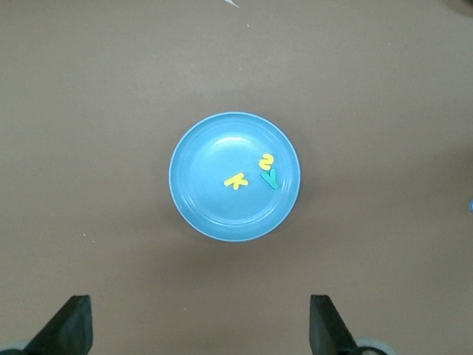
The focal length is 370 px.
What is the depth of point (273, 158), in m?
0.568
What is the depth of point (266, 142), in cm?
56.6
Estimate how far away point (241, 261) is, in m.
0.593
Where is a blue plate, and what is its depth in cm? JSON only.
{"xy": [234, 168], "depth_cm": 57.1}
